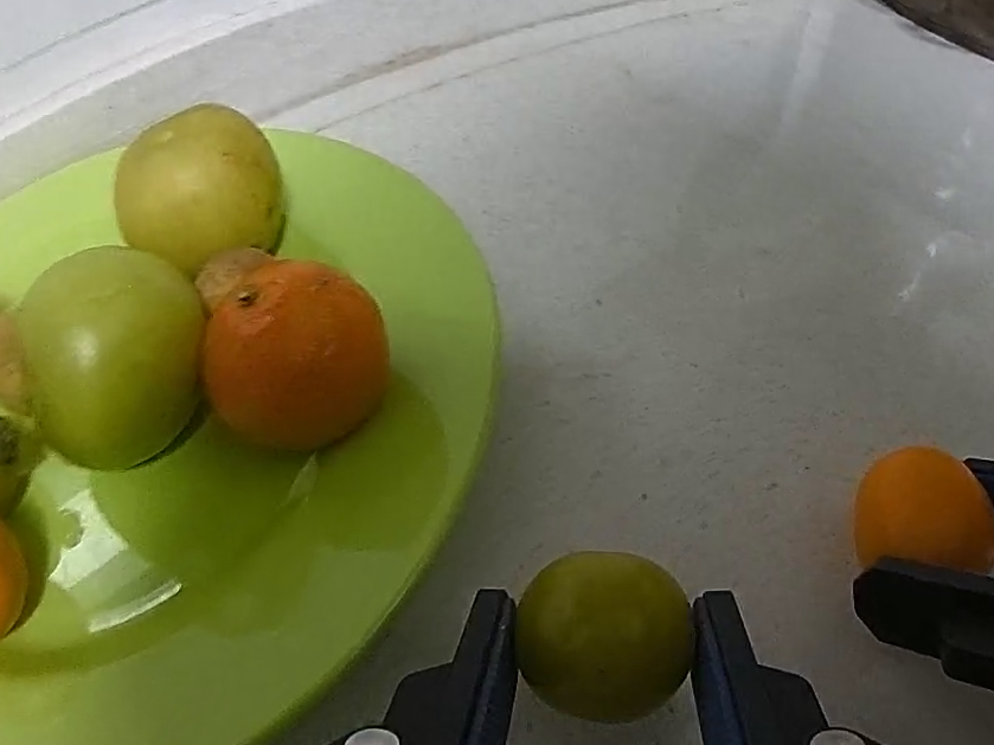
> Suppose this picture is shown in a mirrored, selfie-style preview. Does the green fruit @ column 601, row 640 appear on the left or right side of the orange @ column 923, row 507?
right
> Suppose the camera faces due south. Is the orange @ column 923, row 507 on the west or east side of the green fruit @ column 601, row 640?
west
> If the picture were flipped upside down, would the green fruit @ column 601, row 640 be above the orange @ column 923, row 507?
yes
